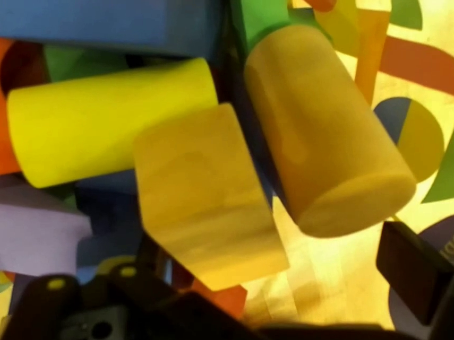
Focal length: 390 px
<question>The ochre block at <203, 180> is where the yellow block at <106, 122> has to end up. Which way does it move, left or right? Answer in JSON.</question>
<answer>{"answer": "right"}</answer>
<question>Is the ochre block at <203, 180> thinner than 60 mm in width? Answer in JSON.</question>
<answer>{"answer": true}</answer>
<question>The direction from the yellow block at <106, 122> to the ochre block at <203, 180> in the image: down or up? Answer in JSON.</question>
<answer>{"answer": "down"}</answer>
